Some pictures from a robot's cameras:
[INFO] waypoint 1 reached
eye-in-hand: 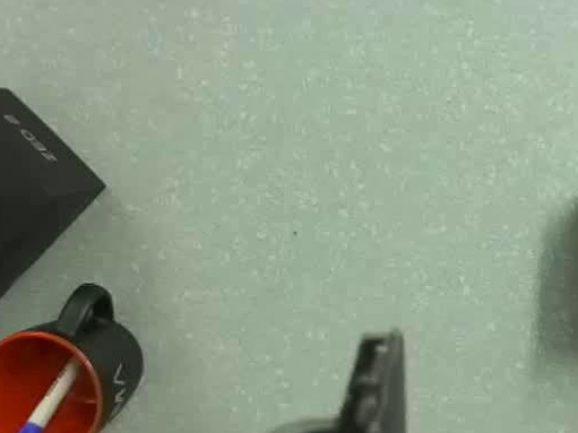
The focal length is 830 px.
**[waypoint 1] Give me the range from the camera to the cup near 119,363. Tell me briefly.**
Close to 614 mm.

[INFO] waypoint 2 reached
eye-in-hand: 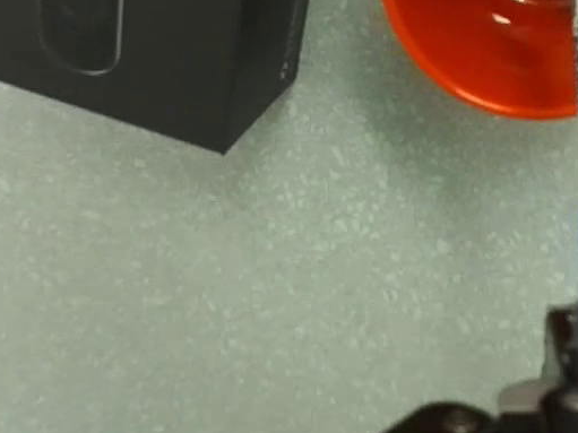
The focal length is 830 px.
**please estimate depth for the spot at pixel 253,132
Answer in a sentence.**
It's 373 mm away.

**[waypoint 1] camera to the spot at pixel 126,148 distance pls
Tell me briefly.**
Looks like 650 mm.

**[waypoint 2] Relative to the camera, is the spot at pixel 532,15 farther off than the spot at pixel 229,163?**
No.

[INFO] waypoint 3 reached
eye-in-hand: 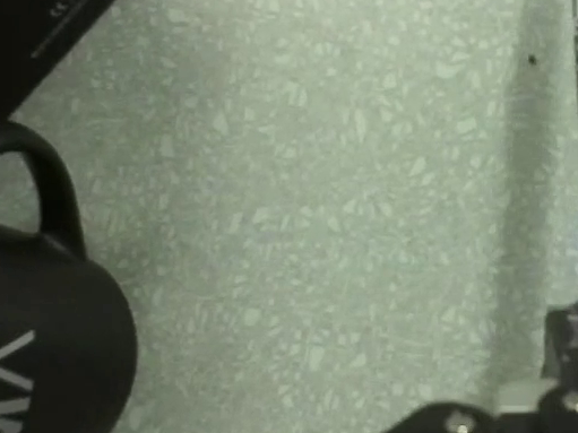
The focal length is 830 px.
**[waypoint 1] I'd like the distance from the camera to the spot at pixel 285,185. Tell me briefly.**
Estimated at 622 mm.

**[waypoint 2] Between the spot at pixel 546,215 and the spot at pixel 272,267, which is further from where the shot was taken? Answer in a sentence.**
The spot at pixel 272,267 is the more distant one.

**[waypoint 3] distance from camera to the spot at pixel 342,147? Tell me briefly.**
255 mm, roughly.

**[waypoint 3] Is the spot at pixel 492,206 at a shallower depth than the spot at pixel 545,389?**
No.

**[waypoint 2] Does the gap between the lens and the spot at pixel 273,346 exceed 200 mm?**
Yes.

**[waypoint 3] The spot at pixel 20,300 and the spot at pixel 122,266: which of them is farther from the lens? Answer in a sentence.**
The spot at pixel 122,266 is more distant.

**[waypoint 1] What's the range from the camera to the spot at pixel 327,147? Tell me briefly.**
Roughly 611 mm.

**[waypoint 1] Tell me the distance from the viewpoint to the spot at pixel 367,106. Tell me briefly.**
Depth: 600 mm.

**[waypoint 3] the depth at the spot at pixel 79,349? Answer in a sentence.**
Its depth is about 253 mm.

